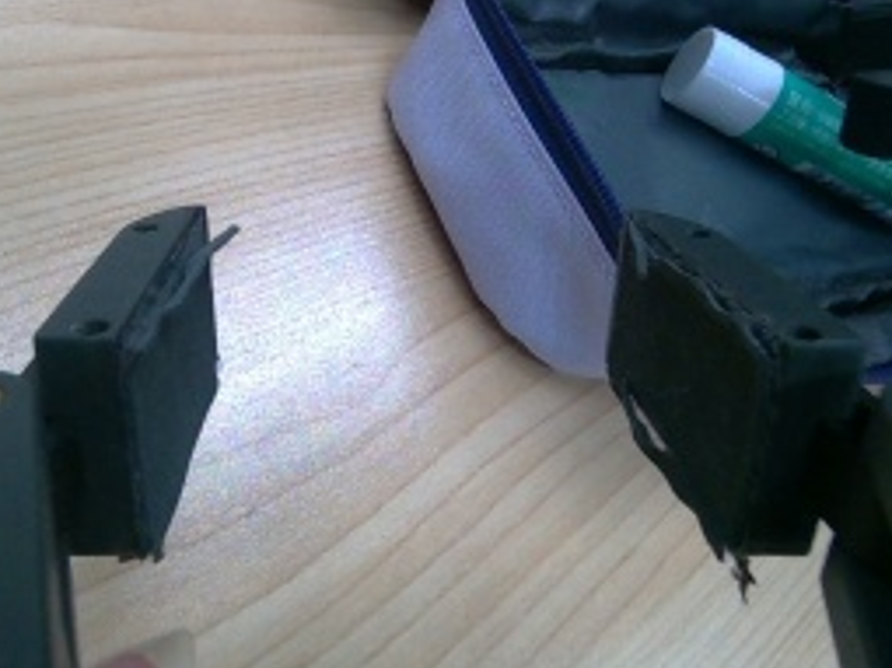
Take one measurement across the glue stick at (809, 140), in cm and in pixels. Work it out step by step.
Actual span ≈ 2.5 cm
Opposite edges: (794, 169), (834, 95)
Span in pixels = √((834 − 794)² + (169 − 95)²) = 84 px
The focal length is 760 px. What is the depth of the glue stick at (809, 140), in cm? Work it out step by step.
Distance from the camera = focal length × actual span / span in pixels = 760 × 2.5 / 84 = 22.6 cm
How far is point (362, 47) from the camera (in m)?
0.213
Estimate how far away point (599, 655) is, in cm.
15.1
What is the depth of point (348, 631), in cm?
13.6
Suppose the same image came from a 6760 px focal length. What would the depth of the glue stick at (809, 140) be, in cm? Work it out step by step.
Distance from the camera = focal length × actual span / span in pixels = 6760 × 2.5 / 84 = 201.2 cm
